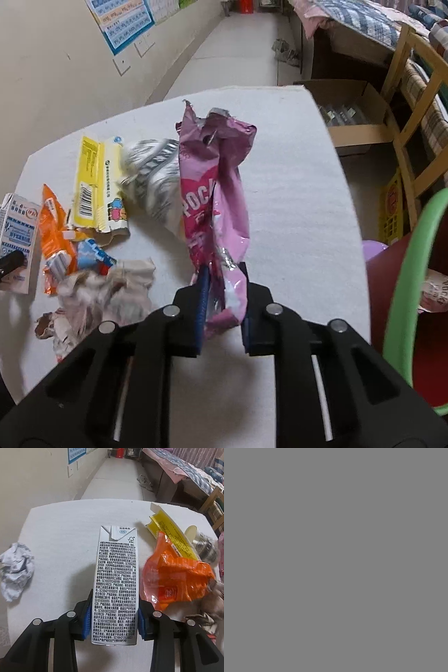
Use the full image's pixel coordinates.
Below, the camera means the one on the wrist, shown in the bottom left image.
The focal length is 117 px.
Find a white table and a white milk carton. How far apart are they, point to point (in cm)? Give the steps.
White table: pixel (68, 527), depth ≈ 19.5 cm
White milk carton: pixel (117, 573), depth ≈ 9.4 cm
Offset in the image plane ≈ 11.4 cm
Depth offset = 19.5 − 9.4 = 10.1 cm
Distance = √(offset in the image plane² + depth offset²) = √(11.4² + 10.1²) = 15.2 cm
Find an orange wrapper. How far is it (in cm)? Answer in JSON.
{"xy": [175, 580], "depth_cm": 13.9}
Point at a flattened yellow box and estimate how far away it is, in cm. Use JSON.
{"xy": [173, 533], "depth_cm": 17.0}
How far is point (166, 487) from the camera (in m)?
0.73
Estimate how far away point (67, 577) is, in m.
0.16
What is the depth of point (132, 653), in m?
0.13
